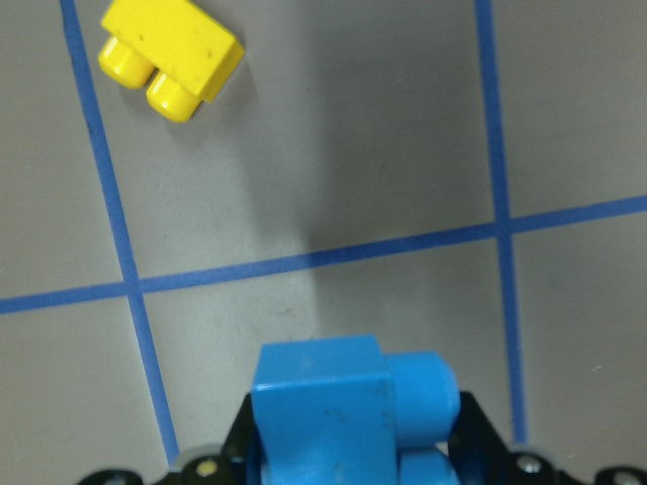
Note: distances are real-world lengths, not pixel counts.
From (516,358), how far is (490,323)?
30 mm

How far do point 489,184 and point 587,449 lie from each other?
19.8 cm

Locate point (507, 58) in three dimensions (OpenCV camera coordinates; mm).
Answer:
(107, -110, 277)

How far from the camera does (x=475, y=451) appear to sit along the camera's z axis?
118 mm

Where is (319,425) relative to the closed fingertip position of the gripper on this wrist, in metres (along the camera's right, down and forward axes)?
(-0.014, -0.010, -0.037)

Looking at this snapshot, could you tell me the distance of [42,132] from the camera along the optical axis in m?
0.28

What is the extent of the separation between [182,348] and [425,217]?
7.01 inches

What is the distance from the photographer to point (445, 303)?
0.30 meters

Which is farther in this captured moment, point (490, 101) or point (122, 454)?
point (122, 454)

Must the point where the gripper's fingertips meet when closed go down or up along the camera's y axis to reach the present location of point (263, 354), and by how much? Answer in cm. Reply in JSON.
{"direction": "up", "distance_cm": 2.4}

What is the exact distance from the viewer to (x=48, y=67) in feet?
0.91

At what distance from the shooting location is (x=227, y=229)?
0.29 m

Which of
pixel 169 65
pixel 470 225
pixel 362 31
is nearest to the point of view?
pixel 169 65

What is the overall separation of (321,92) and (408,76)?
5.2cm

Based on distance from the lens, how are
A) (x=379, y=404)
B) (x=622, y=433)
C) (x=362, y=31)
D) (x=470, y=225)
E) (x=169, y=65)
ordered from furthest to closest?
(x=622, y=433)
(x=470, y=225)
(x=362, y=31)
(x=169, y=65)
(x=379, y=404)

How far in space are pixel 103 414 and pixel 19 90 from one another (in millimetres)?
213

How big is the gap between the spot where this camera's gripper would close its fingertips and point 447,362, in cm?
16.6

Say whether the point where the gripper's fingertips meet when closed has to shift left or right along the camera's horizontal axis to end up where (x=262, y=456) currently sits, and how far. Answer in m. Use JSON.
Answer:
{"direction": "left", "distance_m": 0.030}

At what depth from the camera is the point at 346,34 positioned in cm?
27.4

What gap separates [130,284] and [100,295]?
2.1cm

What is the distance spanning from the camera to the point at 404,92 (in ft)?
0.92

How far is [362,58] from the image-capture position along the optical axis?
0.907 feet

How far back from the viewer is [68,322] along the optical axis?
0.30 meters

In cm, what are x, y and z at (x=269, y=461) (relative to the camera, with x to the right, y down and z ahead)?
(-1.5, 5.8, 12.6)

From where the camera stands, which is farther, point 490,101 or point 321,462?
point 490,101

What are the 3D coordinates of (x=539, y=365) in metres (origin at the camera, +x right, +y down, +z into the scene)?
(0.141, 0.080, 0.311)

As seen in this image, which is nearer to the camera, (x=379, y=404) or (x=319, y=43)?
(x=379, y=404)
